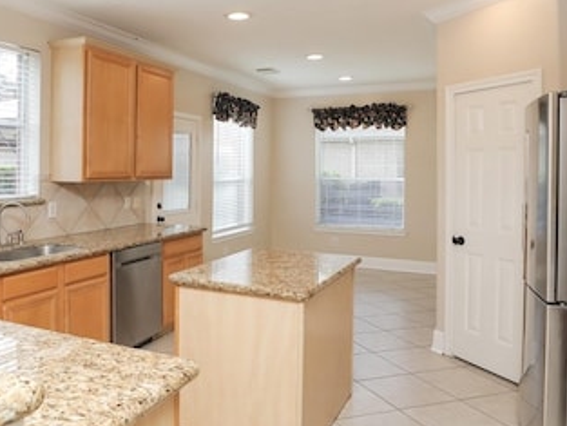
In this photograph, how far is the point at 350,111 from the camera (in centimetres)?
747

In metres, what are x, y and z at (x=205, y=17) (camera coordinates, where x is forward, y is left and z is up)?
(3.98, 0.61, 1.52)

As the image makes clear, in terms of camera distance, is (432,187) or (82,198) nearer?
(82,198)

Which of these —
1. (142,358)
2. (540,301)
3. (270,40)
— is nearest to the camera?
(142,358)

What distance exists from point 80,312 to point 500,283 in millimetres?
2732

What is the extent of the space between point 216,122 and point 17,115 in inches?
119

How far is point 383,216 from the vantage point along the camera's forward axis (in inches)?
304

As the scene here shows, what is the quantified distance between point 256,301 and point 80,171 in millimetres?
1879

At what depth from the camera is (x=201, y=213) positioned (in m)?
5.97

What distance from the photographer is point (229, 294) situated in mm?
2509

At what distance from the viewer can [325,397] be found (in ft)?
9.53

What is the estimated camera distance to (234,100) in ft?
20.8

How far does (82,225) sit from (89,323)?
3.33 feet

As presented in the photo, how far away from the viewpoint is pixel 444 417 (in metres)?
3.28

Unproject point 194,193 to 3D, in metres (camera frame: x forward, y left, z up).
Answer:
(5.81, 1.00, 0.23)

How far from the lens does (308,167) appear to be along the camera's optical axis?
308 inches

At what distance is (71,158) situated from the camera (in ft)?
11.9

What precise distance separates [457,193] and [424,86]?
3.52 metres

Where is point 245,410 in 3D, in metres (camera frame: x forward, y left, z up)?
(2.55, 0.19, -0.91)

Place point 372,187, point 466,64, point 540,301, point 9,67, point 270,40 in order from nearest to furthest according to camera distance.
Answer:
point 540,301 < point 9,67 < point 466,64 < point 270,40 < point 372,187

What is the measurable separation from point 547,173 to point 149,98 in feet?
9.66

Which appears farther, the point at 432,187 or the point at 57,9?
the point at 432,187
